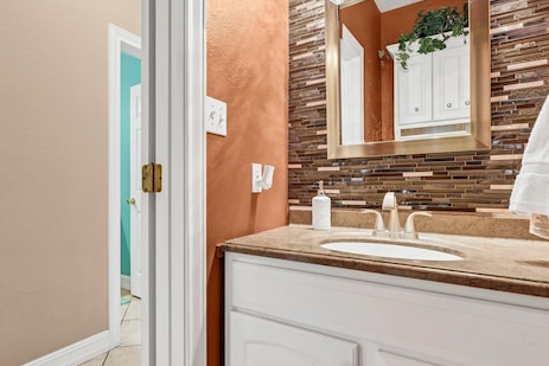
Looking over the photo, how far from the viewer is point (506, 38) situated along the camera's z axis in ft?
4.15

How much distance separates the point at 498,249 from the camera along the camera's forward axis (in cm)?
103

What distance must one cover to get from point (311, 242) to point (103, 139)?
155 cm

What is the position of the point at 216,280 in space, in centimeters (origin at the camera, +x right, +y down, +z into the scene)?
(-20, 33, 104)

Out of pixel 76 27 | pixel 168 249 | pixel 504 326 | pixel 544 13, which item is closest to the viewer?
pixel 504 326

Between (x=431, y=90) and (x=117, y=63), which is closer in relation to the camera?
(x=431, y=90)

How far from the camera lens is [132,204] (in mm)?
2676

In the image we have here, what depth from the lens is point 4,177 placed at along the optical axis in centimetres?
143

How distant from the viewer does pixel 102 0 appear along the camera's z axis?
192cm

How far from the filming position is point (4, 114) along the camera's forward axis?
1.43 metres

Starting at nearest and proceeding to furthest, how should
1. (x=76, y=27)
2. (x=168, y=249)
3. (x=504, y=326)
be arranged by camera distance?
(x=504, y=326) < (x=168, y=249) < (x=76, y=27)

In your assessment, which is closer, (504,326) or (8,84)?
(504,326)

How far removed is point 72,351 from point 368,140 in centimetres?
197

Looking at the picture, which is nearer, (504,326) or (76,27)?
(504,326)

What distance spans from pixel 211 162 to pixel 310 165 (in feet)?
2.17

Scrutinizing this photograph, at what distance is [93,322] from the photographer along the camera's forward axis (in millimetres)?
1837

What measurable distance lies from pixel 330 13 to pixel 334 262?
1.22m

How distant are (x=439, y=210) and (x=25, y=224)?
196 cm

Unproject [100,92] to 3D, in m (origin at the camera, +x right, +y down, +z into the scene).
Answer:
(-1.11, -0.57, 1.90)

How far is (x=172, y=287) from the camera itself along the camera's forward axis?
91cm

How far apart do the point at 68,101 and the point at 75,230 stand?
0.77 m

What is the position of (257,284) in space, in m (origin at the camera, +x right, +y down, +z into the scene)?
(-0.06, 0.32, 0.99)

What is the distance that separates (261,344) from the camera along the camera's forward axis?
97 centimetres
